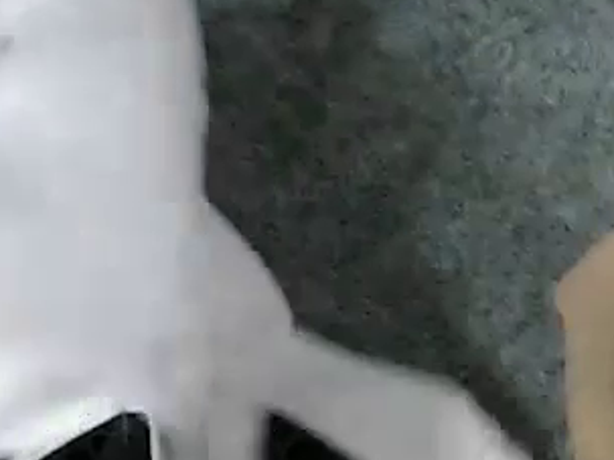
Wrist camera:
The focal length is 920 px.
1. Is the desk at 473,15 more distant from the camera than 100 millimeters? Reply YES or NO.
YES
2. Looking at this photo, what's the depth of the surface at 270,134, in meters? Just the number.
0.262
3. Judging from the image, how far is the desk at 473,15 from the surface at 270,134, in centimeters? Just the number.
6.3
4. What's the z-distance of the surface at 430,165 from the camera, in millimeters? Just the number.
266
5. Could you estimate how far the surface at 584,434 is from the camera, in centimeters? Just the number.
28.1
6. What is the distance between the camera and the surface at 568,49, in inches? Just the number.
10.5
